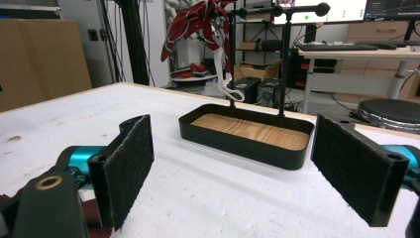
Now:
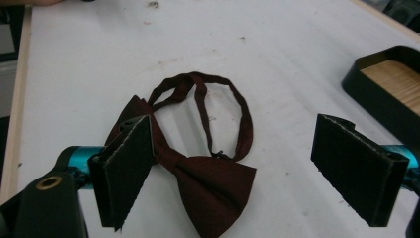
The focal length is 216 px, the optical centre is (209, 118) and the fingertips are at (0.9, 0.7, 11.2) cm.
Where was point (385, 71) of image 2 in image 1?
[204, 120]
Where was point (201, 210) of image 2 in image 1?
out of view
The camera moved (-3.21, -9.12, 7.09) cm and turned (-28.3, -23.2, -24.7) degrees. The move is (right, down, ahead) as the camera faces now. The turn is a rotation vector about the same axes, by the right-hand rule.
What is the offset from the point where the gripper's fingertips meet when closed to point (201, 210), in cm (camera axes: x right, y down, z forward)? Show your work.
Match in image 1: out of view, so can't triangulate
Depth ≈ 14.3 cm
Right of the camera = (x − centre x) × depth ÷ focal length = (201 − 209) × 14.3 ÷ 216 = -0.5 cm
Down from the camera = (y − centre y) × depth ÷ focal length = (210 − 118) × 14.3 ÷ 216 = 6.1 cm
Offset = (right, down, depth) − fingertips = (-0.5, 6.1, 14.3) − (0.9, 0.7, 11.2) = (-1.4, 5.4, 3.1) cm
Would closing now pinch that exact spot? no
